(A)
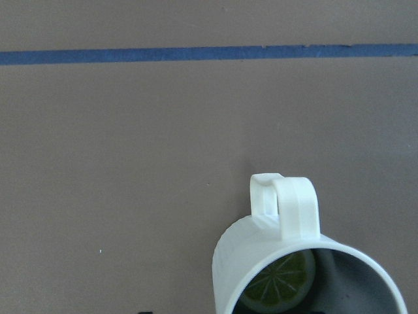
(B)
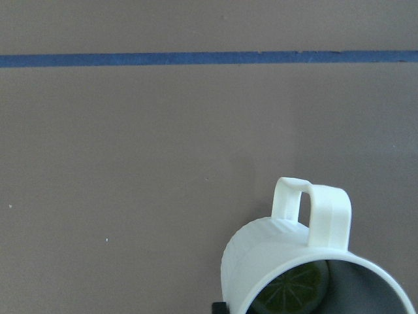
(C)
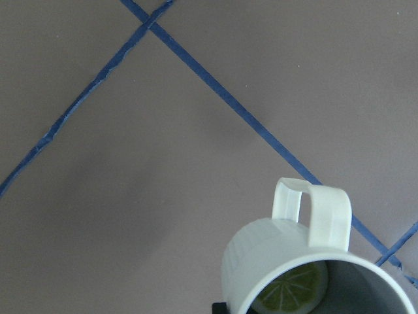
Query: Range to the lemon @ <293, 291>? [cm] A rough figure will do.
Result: Approx. 18 cm
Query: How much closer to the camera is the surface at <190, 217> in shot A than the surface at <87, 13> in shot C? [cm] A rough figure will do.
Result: 8 cm
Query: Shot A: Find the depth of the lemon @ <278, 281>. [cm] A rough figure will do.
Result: Approx. 21 cm
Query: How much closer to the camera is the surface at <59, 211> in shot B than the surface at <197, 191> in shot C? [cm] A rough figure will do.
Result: 12 cm
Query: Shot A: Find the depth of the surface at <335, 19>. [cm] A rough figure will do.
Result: Approx. 23 cm
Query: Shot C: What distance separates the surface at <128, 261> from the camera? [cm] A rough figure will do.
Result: Approx. 36 cm
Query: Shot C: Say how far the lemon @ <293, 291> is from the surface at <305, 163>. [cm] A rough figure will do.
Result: Approx. 20 cm
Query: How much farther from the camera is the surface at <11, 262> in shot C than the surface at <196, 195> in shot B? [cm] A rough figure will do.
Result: 11 cm
